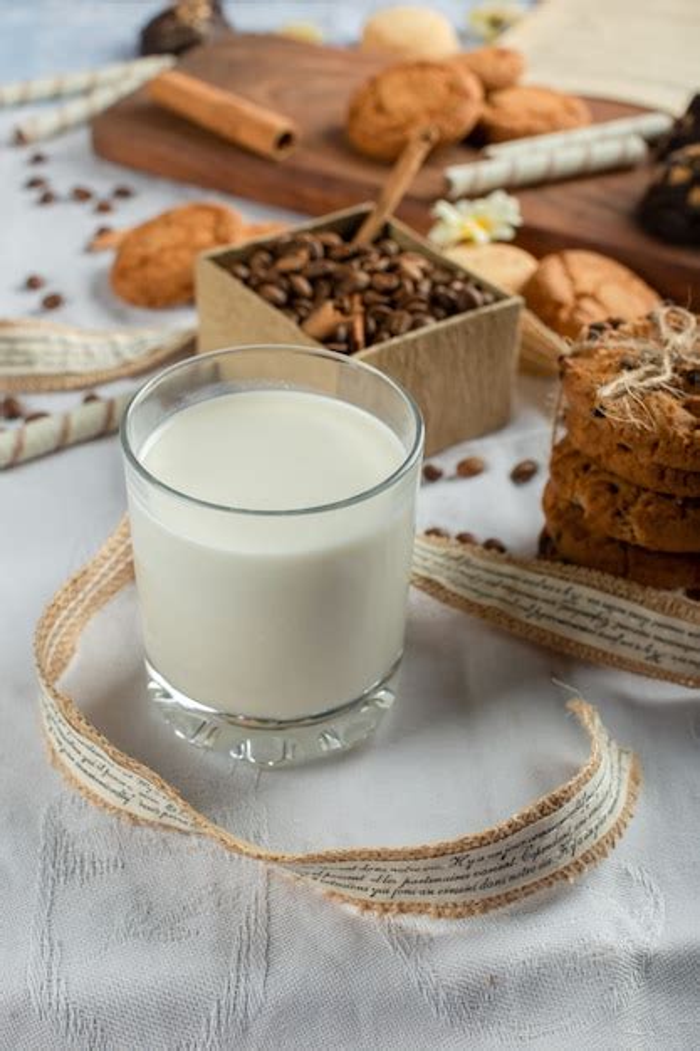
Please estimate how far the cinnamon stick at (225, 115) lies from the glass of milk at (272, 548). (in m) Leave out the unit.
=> 0.388
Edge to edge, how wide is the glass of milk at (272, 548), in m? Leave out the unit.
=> 0.078
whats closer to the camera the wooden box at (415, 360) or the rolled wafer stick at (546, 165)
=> wooden box
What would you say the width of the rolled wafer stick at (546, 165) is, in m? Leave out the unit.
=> 0.014
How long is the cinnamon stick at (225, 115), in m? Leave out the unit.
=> 0.069
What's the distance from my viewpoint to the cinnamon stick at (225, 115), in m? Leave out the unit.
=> 0.882
